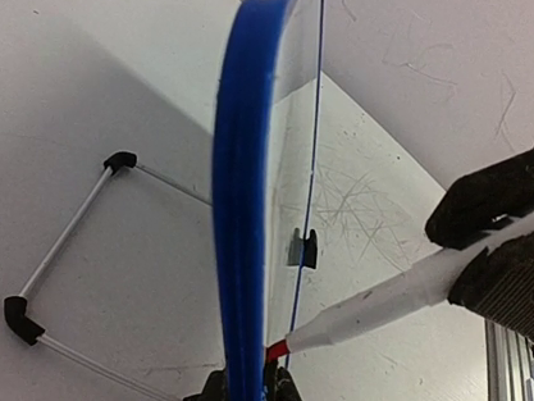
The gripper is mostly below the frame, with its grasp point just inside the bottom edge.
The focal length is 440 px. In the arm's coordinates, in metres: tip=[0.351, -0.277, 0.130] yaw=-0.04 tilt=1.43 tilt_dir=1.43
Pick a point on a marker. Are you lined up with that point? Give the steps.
Marker: at (421, 286)
Going straight down, the gripper lands at: (254, 383)
Gap right in the picture ~ 0.009 m
Gap up in the picture ~ 0.003 m
Picture right, in the arm's axes = (cos(yaw), sin(yaw)) = (cos(-0.04), sin(-0.04)) = (0.999, -0.040)
Picture up, in the arm's axes = (-sin(yaw), cos(yaw)) = (0.040, 0.999)
Move = gap right * picture right + gap up * picture up = 0.009 * (0.999, -0.040) + 0.003 * (0.040, 0.999) = (0.009, 0.003) m
New position = tip + move = (0.351, -0.277) + (0.009, 0.003) = (0.360, -0.274) m
Length of the move = sqrt(0.009**2 + 0.003**2) = 0.009 m
Lined up (within 0.02 m)? 0.009 < 0.02, so yes
